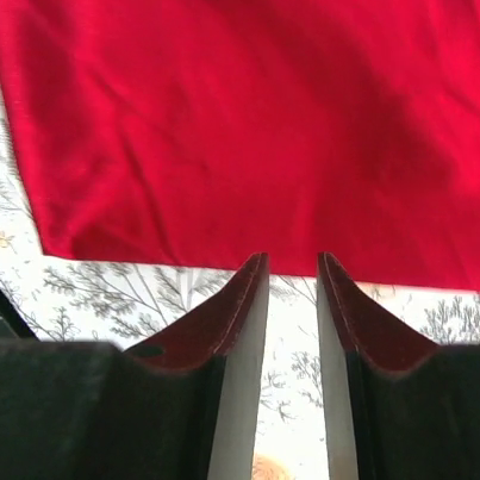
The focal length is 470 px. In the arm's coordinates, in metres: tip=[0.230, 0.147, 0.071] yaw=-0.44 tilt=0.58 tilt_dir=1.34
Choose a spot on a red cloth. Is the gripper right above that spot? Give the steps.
Red cloth: at (379, 91)
Where the gripper would land: (309, 210)
Gap right in the image ~ 0.026 m
Gap up in the image ~ 0.050 m
Image right, in the arm's axes = (cos(yaw), sin(yaw)) = (cos(-0.44), sin(-0.44)) = (0.905, -0.426)
Image up, in the arm's axes = (-sin(yaw), cos(yaw)) = (0.426, 0.905)
Move = gap right * image right + gap up * image up = 0.026 * (0.905, -0.426) + 0.050 * (0.426, 0.905) = (0.045, 0.034) m
Target = tip + move = (0.230, 0.147) + (0.045, 0.034) = (0.275, 0.181) m
Length of the move = sqrt(0.045**2 + 0.034**2) = 0.056 m
Lined up (within 0.02 m)? 0.056 >= 0.02, so no
